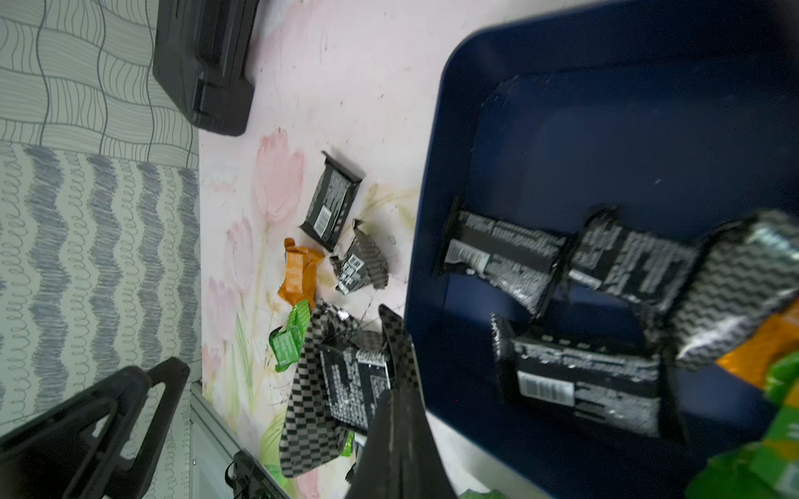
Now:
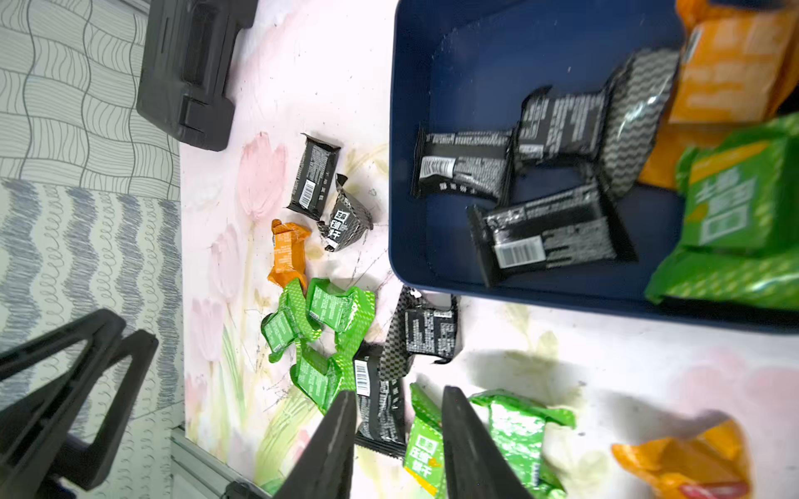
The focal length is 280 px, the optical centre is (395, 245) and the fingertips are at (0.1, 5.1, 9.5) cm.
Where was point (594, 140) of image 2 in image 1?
[669, 299]
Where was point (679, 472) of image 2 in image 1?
out of view
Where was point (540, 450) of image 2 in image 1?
out of view
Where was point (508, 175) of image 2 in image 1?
[549, 291]
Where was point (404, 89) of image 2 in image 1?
[443, 152]
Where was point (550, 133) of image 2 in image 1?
[613, 271]
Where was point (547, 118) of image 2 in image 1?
[614, 251]
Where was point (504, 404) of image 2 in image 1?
out of view
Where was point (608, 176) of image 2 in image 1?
[675, 348]
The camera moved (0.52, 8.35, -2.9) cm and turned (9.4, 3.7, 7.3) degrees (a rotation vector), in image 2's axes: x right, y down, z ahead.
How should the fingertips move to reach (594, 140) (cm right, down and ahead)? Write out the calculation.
Same point in image 1: (669, 299)
Lens distortion: small
Corrected for the turn = (669, 299) rotated by (-9.4, -3.7, -7.3) degrees = (651, 310)
Shift in y = 310 - 140 = 170 px
Pixels from centre = 310 - 245 = 65 px
Depth = (focal length × move down - pixels from centre × move ahead) / shift = (280 × 8.35 - 65 × (-2.9)) / 170 = (2338 - (-188.5)) / 170 = 2526.5 / 170 = 14.9 cm
Right of the camera ≈ 10.6 cm
Down from the camera ≈ -5.2 cm
From the fingertips = (right, down, depth) - fingertips = (10.6, -5.2, 14.9) - (0.1, 5.1, 9.5) = (10.5, -10.3, 5.4) cm
Between the fingers? no
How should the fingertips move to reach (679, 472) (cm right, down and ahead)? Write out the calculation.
Same point in image 1: out of view, so can't triangulate
Depth by eye ≈ 13.0 cm
Right of the camera ≈ 13.2 cm
Down from the camera ≈ 9.9 cm
From the fingertips = (right, down, depth) - fingertips = (13.2, 9.9, 13.0) - (0.1, 5.1, 9.5) = (13.1, 4.8, 3.5) cm
Between the fingers? no
